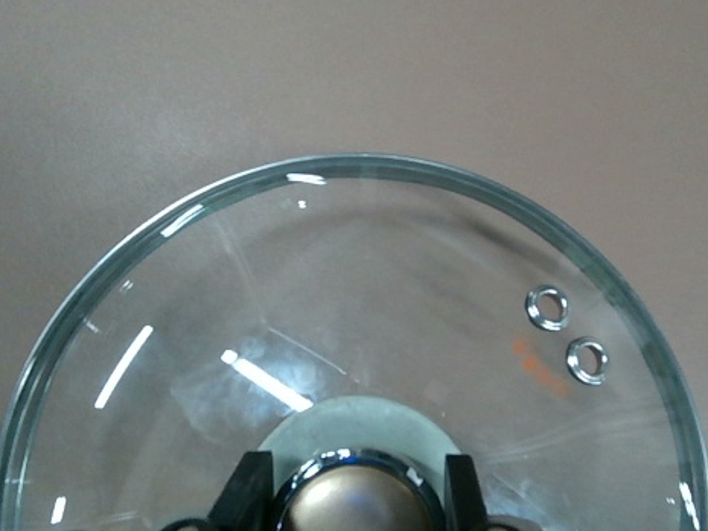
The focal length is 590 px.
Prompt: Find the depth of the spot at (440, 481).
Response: 14.4 cm

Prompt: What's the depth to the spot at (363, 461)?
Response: 13.3 cm

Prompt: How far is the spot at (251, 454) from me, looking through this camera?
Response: 15.9 cm

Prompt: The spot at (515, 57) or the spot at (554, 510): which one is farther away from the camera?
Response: The spot at (515, 57)

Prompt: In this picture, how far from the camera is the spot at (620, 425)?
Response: 21.5 cm

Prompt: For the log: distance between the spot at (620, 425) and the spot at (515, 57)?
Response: 16.4 cm

